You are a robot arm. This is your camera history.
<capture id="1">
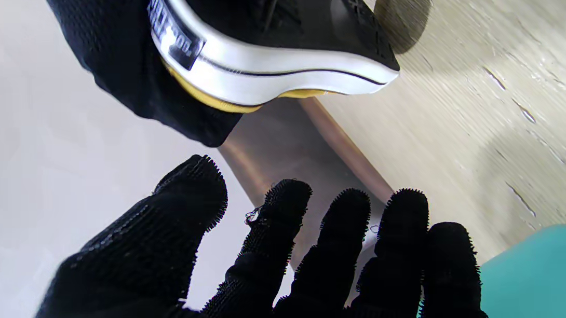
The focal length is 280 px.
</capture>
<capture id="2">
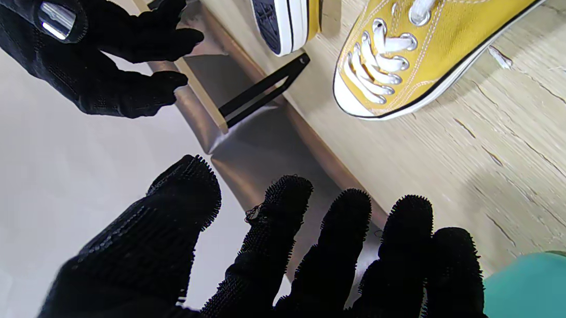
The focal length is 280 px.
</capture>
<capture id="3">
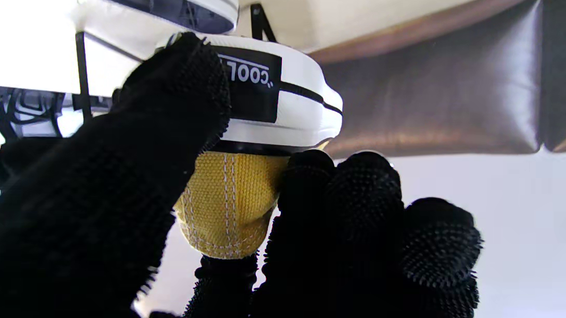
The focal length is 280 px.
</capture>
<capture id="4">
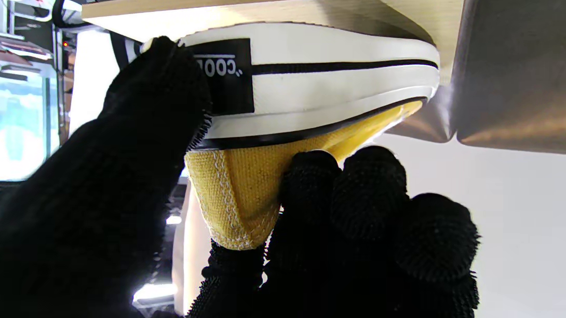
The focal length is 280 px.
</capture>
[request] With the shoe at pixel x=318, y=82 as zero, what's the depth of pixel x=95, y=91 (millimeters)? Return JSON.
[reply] {"estimate_mm": 2562}
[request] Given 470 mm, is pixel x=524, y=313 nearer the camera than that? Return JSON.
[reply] {"estimate": true}
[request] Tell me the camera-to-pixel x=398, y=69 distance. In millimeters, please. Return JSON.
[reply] {"estimate_mm": 141}
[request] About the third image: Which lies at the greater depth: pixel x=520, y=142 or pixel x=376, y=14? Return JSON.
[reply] {"estimate": "pixel x=376, y=14"}
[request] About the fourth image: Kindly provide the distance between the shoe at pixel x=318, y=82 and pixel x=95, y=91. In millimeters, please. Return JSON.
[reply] {"estimate_mm": 3176}
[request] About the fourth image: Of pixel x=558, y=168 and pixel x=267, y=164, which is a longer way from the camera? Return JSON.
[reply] {"estimate": "pixel x=558, y=168"}
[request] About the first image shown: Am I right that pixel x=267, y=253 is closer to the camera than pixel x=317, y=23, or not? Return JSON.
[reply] {"estimate": true}
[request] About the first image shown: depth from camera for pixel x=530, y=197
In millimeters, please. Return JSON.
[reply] {"estimate_mm": 223}
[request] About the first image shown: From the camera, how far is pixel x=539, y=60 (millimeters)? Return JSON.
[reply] {"estimate_mm": 165}
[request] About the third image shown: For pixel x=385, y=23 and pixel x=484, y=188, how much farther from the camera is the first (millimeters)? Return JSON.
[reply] {"estimate_mm": 67}
